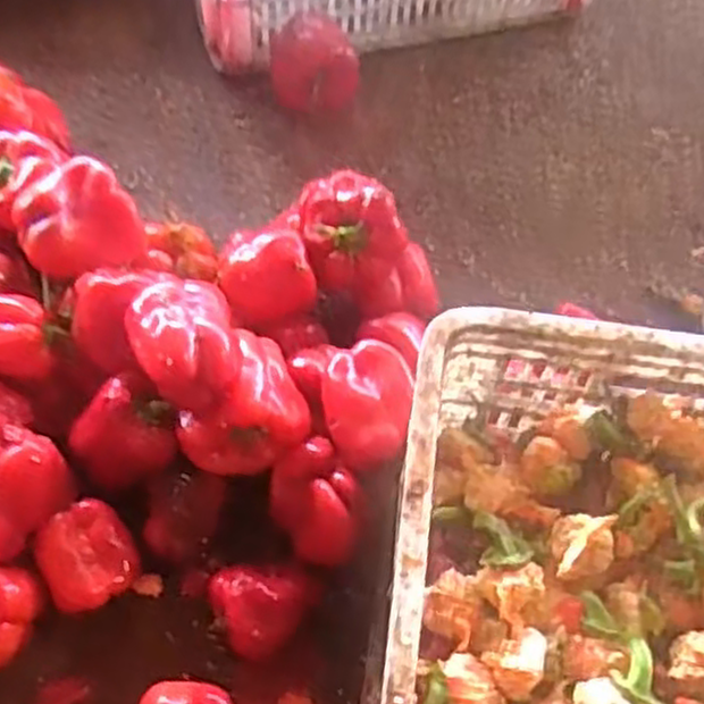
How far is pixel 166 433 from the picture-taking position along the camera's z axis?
70.8 cm

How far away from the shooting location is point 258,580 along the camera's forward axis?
2.246ft

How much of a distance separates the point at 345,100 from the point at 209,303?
45.3 centimetres

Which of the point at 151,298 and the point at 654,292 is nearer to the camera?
the point at 151,298

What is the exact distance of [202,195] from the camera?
98.9 cm

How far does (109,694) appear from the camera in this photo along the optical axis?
2.264ft

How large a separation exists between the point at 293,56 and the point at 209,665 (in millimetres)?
685

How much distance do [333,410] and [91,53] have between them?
0.67 metres

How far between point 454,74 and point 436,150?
138mm

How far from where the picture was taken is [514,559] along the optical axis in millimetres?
540

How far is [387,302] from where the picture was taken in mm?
818

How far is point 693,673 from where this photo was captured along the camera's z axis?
1.704 ft

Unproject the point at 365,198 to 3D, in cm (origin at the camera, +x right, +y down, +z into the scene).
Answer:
(1.1, -13.9, 79.2)

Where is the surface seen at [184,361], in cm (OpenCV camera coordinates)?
(-13.0, 0.8, 65.8)

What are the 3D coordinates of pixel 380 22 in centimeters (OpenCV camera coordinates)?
(3.4, -40.3, 108.0)

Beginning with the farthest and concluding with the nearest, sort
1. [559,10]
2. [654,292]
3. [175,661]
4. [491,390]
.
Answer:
[559,10], [654,292], [175,661], [491,390]

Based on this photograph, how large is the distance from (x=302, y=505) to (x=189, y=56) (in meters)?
0.65

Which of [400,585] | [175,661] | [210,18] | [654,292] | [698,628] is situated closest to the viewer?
[400,585]

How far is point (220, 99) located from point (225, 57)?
50mm

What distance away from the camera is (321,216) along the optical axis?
0.80m

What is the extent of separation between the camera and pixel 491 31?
1.14m

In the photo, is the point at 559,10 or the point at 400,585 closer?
the point at 400,585
